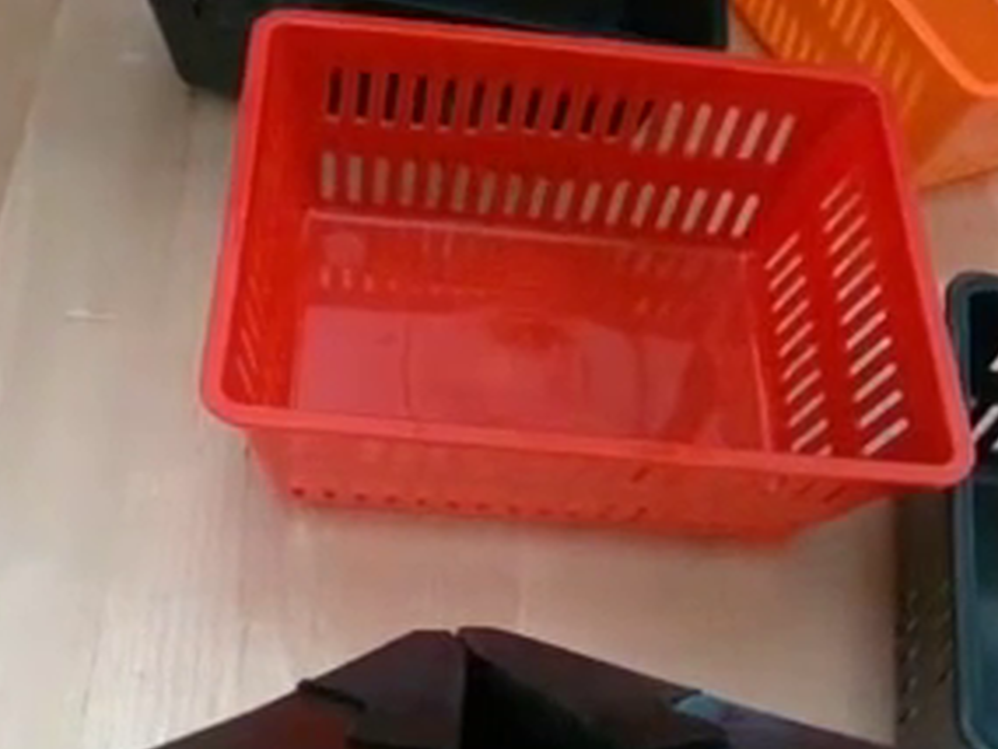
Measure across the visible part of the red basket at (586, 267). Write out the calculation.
Real span ≈ 15.2 cm
Edges: (221, 249), (936, 310)
Apparent span = √((936 − 221)² + (310 − 249)²) = 718 px
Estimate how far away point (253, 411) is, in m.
0.23
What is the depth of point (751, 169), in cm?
29.3
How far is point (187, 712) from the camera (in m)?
0.25
